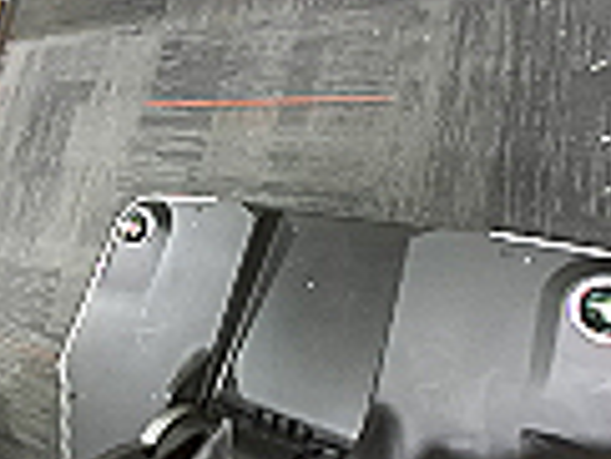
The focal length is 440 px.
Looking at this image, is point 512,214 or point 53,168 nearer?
point 512,214

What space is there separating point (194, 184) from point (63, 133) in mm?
487

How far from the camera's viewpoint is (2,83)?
1.33 m

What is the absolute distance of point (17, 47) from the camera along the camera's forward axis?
134.5 cm

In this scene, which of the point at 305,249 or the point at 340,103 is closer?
the point at 305,249

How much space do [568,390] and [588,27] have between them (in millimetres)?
596

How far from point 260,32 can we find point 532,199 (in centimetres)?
65.1

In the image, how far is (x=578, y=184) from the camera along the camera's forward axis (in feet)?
2.12

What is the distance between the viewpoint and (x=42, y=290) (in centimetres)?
104.1

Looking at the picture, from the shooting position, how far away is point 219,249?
21.26 inches

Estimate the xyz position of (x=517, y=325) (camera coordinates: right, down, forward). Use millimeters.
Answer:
(186, 84, 388)

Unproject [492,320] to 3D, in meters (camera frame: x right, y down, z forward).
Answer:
(0.168, 0.082, 0.399)

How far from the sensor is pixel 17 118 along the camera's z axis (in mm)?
1254

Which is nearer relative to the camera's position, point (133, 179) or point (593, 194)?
point (593, 194)

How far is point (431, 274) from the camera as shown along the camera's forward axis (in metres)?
0.43

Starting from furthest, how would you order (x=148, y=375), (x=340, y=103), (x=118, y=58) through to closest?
(x=118, y=58) > (x=340, y=103) > (x=148, y=375)

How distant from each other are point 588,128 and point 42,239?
116.9 cm

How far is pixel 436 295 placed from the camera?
42.6cm

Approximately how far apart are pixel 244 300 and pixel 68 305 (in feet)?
2.20

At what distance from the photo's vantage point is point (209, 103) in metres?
0.97

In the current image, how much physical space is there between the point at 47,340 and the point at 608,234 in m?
1.10

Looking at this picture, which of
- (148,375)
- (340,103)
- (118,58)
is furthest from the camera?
(118,58)

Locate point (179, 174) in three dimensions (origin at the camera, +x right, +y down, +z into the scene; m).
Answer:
(-0.276, -0.121, 0.960)
